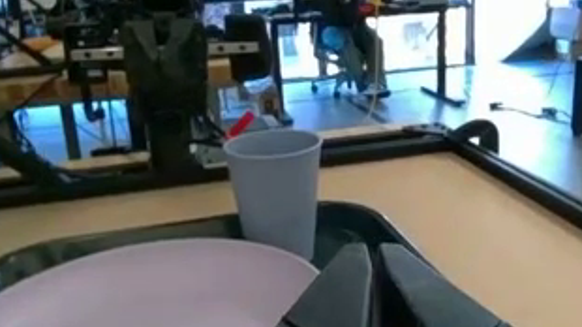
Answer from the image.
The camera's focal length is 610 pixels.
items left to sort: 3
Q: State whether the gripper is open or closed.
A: The gripper looks closed or almost closed.
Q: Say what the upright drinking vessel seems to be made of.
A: Plastic, by the look of it
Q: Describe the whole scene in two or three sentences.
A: A grey cup stands in a dark tray on a light tan tabletop, with a pale pinkish rounded object in front of it. Dark gripper fingers reach in from the bottom edge, and black robotic equipment stands behind the table. Further back is a bright room with a blue-grey floor, where someone is sitting on a wheeled chair.
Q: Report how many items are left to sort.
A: 3 items
Q: Estimate depth: the point at column 573, row 27. (in meters) Round it.
A: 4.6 m
Q: What distance separates the point at column 220, row 233 from the camera (meters)? Round it.
A: 0.6 m
Q: Please report how much more distance separates the camera from the point at column 89, row 299 than from the point at column 474, row 322. (in meters) Round it.
A: 0.4 m
Q: Which one's nearer, the cup at column 275, row 192 or the point at column 511, row 96?
A: The cup at column 275, row 192
